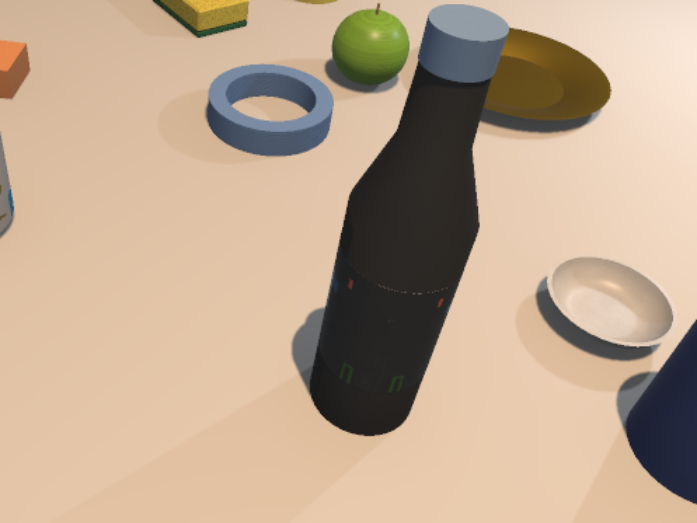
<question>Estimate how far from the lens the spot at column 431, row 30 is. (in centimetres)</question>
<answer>27.8 cm</answer>
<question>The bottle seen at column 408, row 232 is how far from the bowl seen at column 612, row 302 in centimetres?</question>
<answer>25.7 cm</answer>
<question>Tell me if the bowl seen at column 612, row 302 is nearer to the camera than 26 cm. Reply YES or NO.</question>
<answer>NO</answer>
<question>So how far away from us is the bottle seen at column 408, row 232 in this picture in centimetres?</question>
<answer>32.0 cm</answer>
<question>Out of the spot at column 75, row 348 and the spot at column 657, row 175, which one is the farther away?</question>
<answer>the spot at column 657, row 175</answer>
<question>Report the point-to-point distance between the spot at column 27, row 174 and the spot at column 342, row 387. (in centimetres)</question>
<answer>30.1 cm</answer>
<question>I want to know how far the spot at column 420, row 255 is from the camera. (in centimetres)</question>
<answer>32.4 cm</answer>
